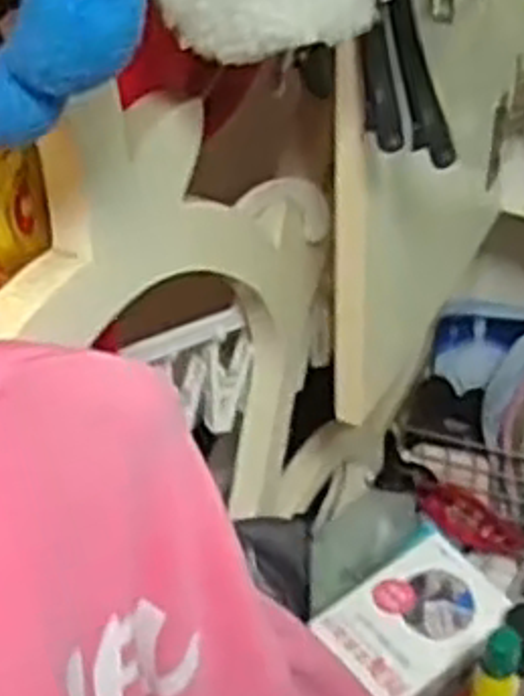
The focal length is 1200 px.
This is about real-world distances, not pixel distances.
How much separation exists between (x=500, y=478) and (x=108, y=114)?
53.1 centimetres

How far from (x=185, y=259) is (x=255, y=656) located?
19.1 cm

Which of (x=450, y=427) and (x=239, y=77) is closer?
(x=239, y=77)

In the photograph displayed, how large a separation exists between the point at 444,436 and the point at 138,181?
0.47 m

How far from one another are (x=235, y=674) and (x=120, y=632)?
9.1 cm

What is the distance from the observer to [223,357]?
27.83 inches

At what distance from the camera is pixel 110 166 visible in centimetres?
49.5

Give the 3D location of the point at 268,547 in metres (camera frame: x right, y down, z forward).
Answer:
(0.003, 0.123, 0.733)

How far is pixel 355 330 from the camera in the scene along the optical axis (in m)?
0.64

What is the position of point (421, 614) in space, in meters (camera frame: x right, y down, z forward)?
(0.109, 0.182, 0.802)

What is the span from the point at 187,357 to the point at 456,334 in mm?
362

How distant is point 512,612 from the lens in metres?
0.80

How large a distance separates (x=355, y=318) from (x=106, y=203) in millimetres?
175

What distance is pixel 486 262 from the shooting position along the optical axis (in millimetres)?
1068

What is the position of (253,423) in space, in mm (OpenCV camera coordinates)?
(-5, 46, 730)

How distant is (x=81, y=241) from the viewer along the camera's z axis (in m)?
0.50

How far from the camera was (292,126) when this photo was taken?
662mm

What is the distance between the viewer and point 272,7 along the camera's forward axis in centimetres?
44.2

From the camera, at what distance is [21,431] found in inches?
15.92
